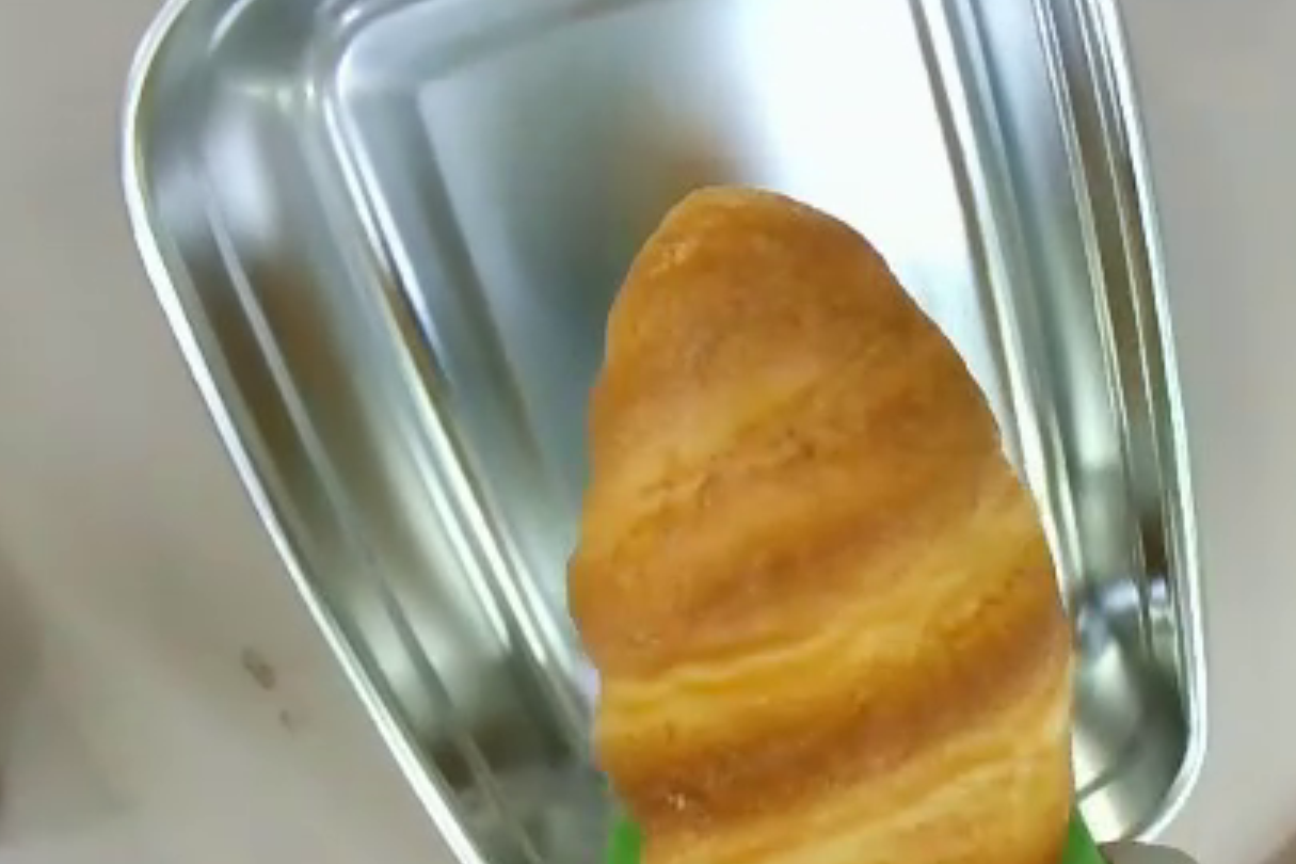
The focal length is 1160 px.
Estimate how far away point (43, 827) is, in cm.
24.6
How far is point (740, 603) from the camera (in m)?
0.106
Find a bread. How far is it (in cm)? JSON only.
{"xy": [814, 593], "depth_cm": 10.5}
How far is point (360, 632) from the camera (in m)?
0.168
